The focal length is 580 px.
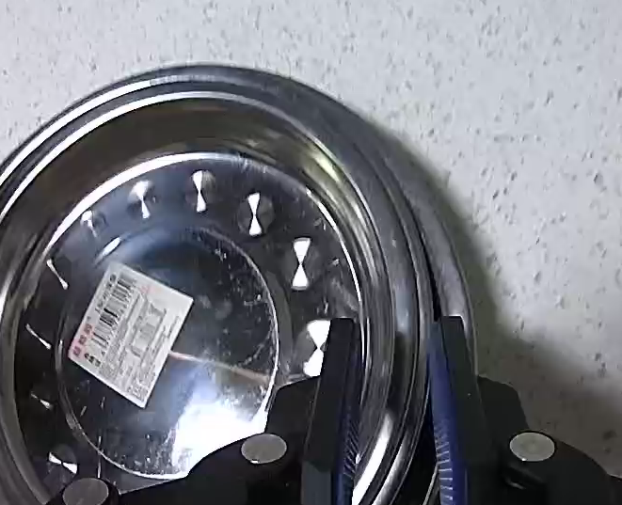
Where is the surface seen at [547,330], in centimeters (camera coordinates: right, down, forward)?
(6.2, 2.2, 14.5)

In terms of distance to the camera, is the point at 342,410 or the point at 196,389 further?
the point at 196,389

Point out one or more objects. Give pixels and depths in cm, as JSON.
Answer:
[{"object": "round labelled steel plate", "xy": [154, 308], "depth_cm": 17.7}]

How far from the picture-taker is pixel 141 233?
0.187 m

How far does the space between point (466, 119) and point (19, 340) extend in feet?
0.546

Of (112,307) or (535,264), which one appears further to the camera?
(112,307)

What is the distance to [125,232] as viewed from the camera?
0.189 metres

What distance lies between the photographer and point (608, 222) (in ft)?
0.489

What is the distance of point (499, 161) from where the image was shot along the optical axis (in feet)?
0.546

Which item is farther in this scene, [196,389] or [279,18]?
[279,18]

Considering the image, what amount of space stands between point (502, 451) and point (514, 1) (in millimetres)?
168

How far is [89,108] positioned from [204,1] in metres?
0.084

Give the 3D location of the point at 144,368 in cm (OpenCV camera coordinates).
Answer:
(-5.1, 3.6, 17.0)

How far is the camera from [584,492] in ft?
0.217

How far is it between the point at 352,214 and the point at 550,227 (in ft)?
0.186

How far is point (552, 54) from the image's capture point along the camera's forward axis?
0.570ft

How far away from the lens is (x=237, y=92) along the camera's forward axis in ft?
0.562

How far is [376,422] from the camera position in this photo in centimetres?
12.2
